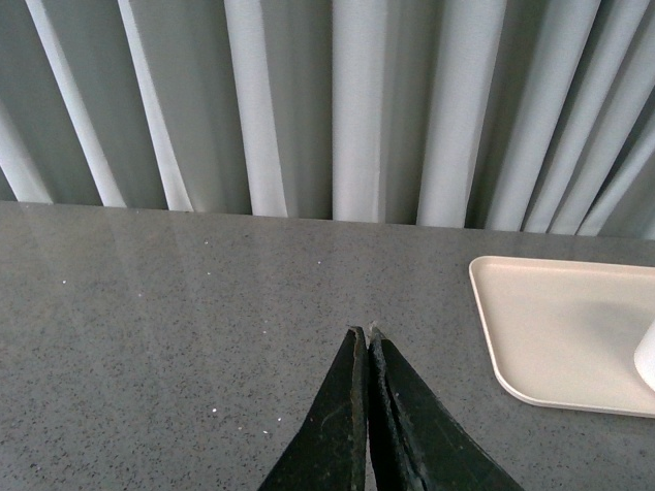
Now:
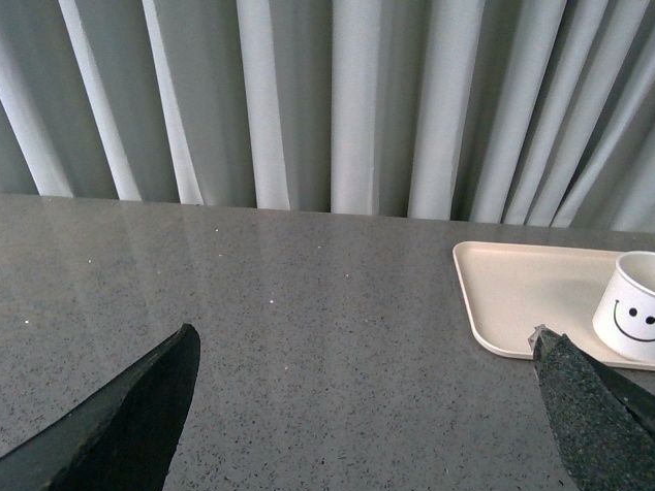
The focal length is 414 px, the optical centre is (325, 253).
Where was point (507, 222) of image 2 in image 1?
[528, 230]
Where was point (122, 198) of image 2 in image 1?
[105, 204]
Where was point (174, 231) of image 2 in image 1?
[159, 244]
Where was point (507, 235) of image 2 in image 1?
[529, 246]
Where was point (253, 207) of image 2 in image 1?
[247, 214]
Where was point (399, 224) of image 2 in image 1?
[408, 233]
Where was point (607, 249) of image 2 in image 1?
[642, 263]
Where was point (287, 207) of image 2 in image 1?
[284, 214]
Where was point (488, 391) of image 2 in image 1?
[515, 451]
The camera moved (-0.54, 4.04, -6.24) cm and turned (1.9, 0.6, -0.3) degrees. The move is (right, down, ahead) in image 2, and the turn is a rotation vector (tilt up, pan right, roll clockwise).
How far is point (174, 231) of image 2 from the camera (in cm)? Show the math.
Same point in image 1: (159, 244)
Lens distortion: small
Without the rotation = (159, 244) rotated by (-1.9, -0.6, 0.3) degrees = (154, 257)
Parallax in y = 257 - 231 = 26 px
Pixels from centre = 257 - 253 = 4 px
Depth = (focal length * move down - pixels from centre * move ahead) / parallax = (414 * 4.04 - 4 * (-6.24)) / 26 = (1672.56 - (-24.96)) / 26 = 1697.52 / 26 = 65.3 cm
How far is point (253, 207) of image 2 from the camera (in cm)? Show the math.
Same point in image 1: (247, 214)
Lens distortion: small
Without the rotation = (247, 214) rotated by (-1.9, -0.6, 0.3) degrees = (243, 227)
Parallax in y = 227 - 207 = 20 px
Pixels from centre = 227 - 253 = -26 px
Depth = (focal length * move down - pixels from centre * move ahead) / parallax = (414 * 4.04 - (-26) * (-6.24)) / 20 = (1672.56 - 162.24) / 20 = 1510.32 / 20 = 75.5 cm
